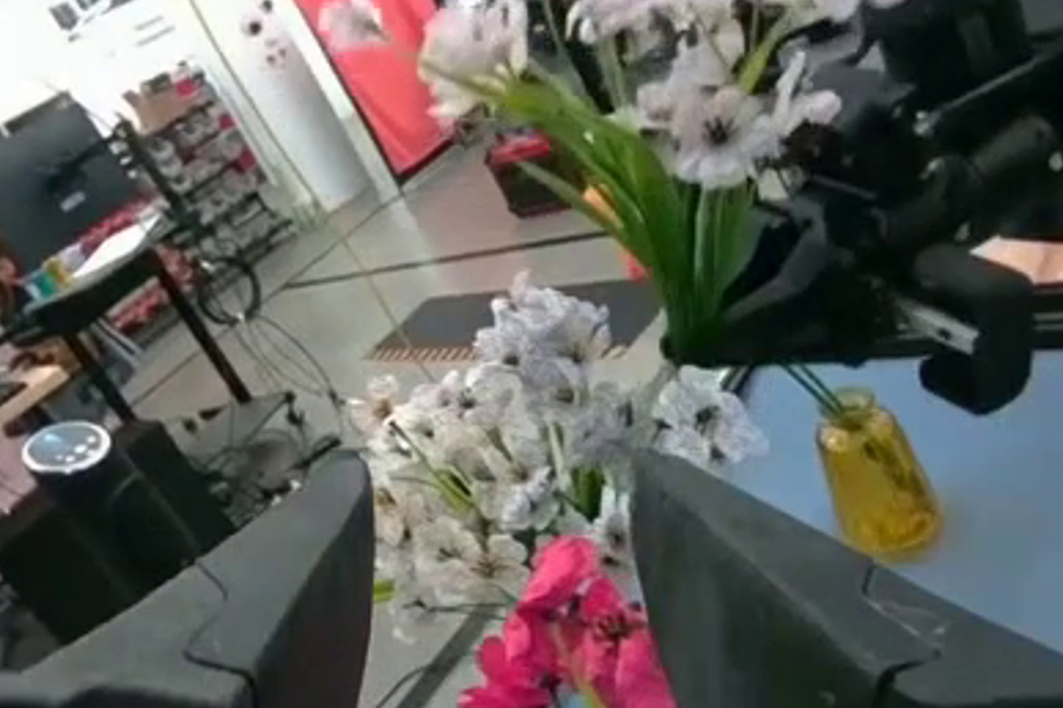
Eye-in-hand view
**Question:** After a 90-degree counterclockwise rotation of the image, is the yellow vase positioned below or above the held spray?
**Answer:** Above

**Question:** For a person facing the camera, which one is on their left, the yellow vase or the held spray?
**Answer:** The yellow vase

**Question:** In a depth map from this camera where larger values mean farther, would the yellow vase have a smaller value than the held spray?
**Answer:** No

